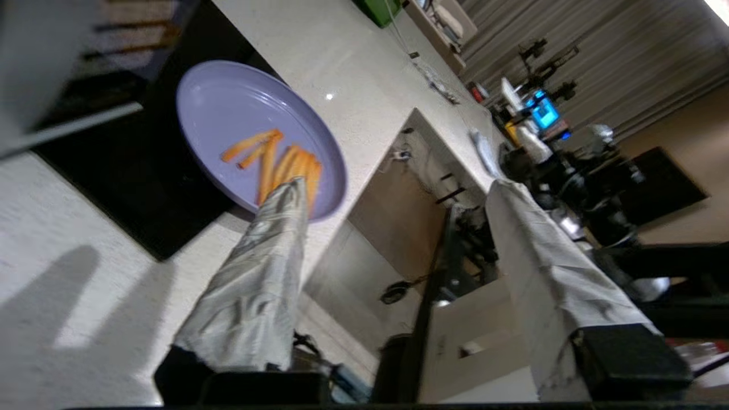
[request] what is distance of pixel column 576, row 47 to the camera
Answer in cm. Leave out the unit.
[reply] 319.7
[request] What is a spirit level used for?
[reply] A spirit level is used to check whether a surface is perfectly horizontal or vertical.
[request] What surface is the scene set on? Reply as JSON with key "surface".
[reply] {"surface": "pale speckled countertop"}
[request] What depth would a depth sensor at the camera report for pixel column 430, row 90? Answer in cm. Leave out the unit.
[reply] 95.1
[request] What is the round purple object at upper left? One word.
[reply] Plate
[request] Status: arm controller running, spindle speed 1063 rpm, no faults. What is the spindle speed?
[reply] The spindle speed is 1063 rpm.
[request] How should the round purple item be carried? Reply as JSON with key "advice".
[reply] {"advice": "Grip it by the rim and keep it level so nothing slides off."}
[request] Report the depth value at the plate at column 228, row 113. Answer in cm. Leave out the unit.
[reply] 38.1
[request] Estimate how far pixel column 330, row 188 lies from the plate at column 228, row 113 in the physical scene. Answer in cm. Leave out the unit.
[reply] 13.4
